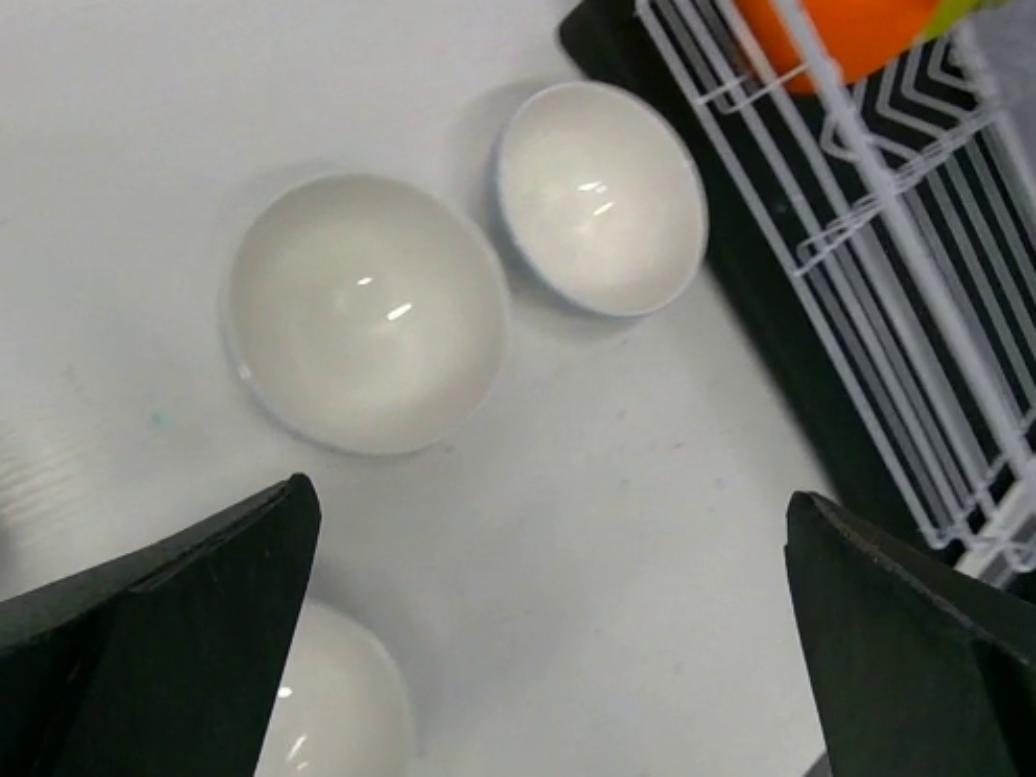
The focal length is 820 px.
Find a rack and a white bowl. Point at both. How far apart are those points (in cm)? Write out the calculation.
Rack: pixel (976, 366), depth ≈ 39.7 cm
White bowl: pixel (600, 195), depth ≈ 43.5 cm
Offset across the image ≈ 20.5 cm
Depth offset = 43.5 - 39.7 = 3.8 cm
Straight-line distance = sqrt(offset across the image^2 + depth offset^2) = sqrt(20.5^2 + 3.8^2) = 20.8 cm
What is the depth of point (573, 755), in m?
0.415
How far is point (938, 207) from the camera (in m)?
0.545
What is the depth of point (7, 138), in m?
0.324
